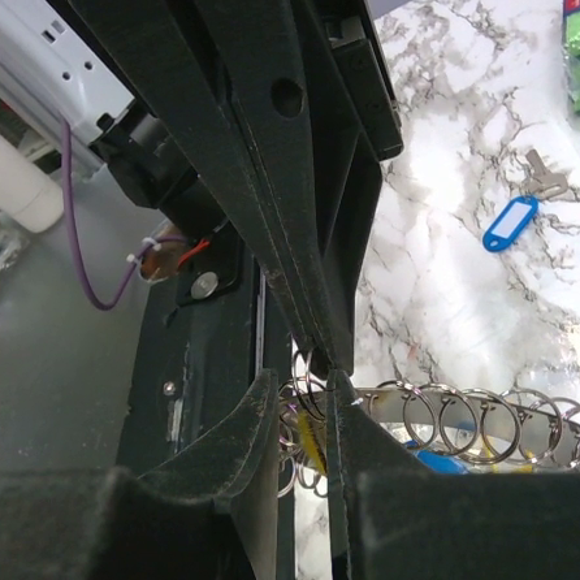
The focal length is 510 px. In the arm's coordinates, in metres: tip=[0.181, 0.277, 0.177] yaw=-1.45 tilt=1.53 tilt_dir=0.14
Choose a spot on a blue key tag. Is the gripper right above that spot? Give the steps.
Blue key tag: pixel (522, 208)
Going straight down, the gripper lands at: (451, 525)
Error right in the image ≈ 0.083 m
Error up in the image ≈ 0.196 m
Image right, in the arm's axes = (cos(yaw), sin(yaw)) = (cos(-1.45), sin(-1.45)) = (0.121, -0.993)
Image up, in the arm's axes = (-sin(yaw), cos(yaw)) = (0.993, 0.121)
Move = error right × image right + error up × image up = 0.083 × (0.121, -0.993) + 0.196 × (0.993, 0.121) = (0.205, -0.059) m
Goal = tip + move = (0.181, 0.277) + (0.205, -0.059) = (0.386, 0.218) m
Length of the move = √(0.205² + (-0.059)²) = 0.213 m
Lined up (within 0.02 m)? 0.213 ≥ 0.02, so no
